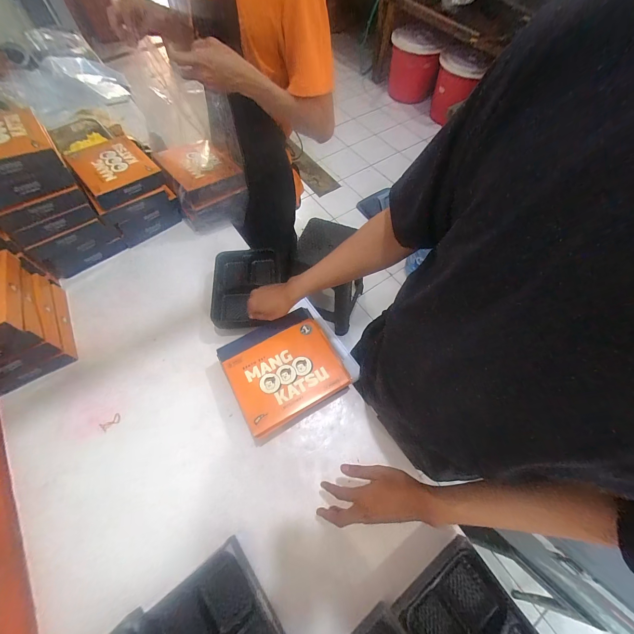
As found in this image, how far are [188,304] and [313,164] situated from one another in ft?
5.980

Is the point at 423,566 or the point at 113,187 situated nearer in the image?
the point at 423,566

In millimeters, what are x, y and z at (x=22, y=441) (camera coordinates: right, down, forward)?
(-608, 256, 589)

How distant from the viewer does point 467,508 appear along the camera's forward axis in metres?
0.388

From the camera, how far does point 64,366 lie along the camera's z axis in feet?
2.183

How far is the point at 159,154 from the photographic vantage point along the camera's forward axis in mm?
834

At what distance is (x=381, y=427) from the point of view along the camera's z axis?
632mm

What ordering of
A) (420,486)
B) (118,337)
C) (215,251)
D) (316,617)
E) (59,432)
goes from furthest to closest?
(215,251), (118,337), (59,432), (316,617), (420,486)

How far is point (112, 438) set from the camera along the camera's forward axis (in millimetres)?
593

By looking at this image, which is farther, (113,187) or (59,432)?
(113,187)

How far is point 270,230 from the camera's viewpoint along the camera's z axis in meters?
1.005

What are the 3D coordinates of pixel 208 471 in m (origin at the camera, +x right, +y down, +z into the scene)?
(-0.214, 0.305, 0.564)

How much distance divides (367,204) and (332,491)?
6.337 feet

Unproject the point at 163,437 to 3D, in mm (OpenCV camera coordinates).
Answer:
(-324, 254, 600)

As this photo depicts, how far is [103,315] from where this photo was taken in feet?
2.442

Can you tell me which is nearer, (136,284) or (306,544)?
(306,544)

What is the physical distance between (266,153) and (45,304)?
2.234ft

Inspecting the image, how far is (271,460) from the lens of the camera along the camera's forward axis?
1.936ft

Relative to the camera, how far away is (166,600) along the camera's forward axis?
0.478m

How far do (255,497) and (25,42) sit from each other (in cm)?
201.7

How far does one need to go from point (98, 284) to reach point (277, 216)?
0.569m

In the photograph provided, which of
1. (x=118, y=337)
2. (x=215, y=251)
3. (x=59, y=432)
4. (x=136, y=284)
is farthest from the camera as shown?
(x=215, y=251)

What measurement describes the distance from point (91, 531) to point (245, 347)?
16.42 inches
